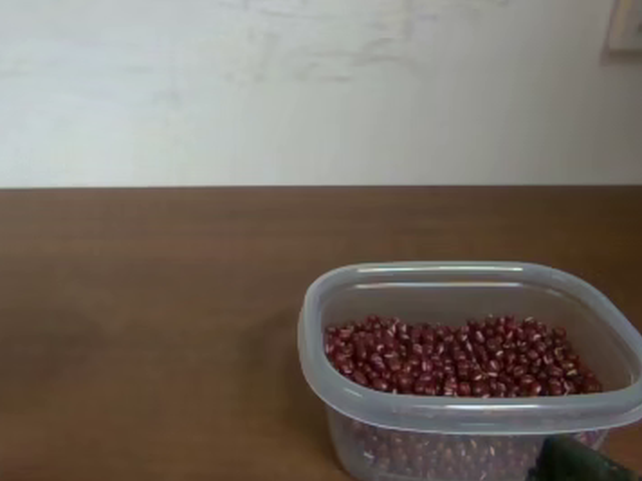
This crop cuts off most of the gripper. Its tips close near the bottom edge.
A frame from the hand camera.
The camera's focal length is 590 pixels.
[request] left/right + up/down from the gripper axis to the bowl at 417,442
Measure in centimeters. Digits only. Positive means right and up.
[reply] (7.0, -11.7)
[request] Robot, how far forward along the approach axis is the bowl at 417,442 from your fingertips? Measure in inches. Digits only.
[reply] 5.1
